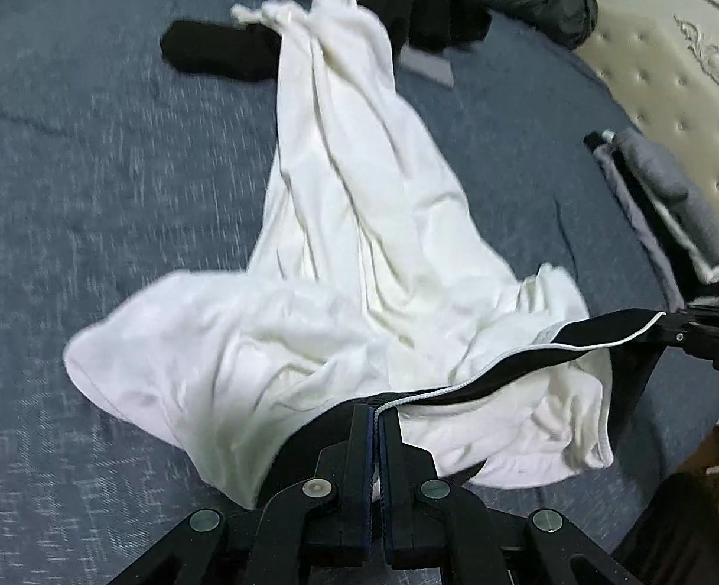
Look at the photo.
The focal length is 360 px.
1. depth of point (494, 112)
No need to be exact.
18 in
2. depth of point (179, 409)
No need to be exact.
6 in
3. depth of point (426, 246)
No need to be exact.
11 in
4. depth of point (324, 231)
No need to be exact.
9 in
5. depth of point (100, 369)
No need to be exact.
6 in
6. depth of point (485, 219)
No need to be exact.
13 in
